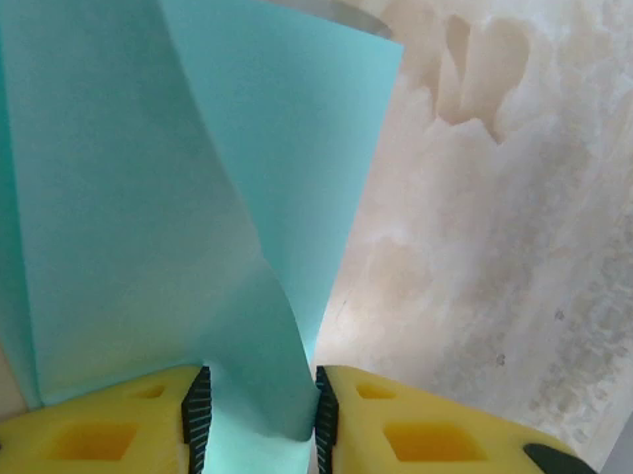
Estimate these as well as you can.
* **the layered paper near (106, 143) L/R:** left
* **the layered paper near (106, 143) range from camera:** 6 centimetres
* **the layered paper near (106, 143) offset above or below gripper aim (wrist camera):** 5 centimetres up
